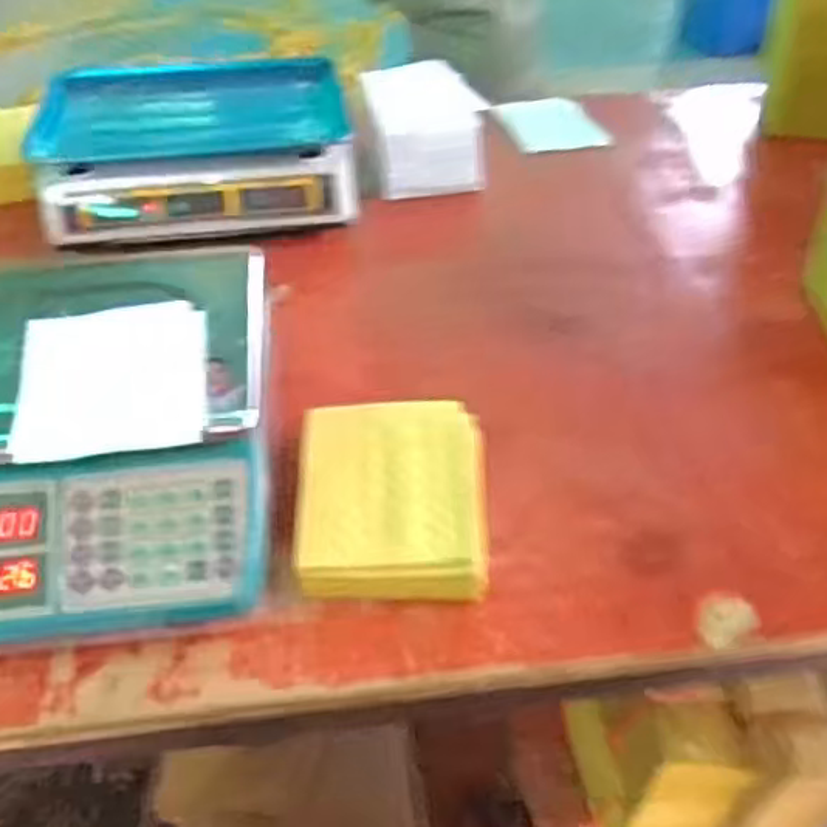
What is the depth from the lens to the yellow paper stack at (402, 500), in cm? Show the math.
Edge pixels: (392, 402), (393, 600)
True size parallel to the image plane ≈ 14.3 cm
Apparent size = √((393 − 392)² + (600 − 402)²) = 198 px
Focal length ≈ 870 px
Depth = focal length × true size ÷ apparent size = 870 × 14.3 ÷ 198 = 62.8 cm
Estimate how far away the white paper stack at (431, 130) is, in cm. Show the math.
Edge pixels: (423, 61), (423, 197)
True size parallel to the image plane ≈ 16.0 cm
Apparent size = 197 − 61 = 136 px
Depth = focal length × true size ÷ apparent size = 870 × 16.0 ÷ 136 = 102.4 cm
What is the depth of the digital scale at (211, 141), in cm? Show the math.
Edge pixels: (25, 159), (351, 131)
True size parallel to the image plane ≈ 35.5 cm
Apparent size = √((351 − 25)² + (159 − 131)²) = 327 px
Depth = focal length × true size ÷ apparent size = 870 × 35.5 ÷ 327 = 94.4 cm
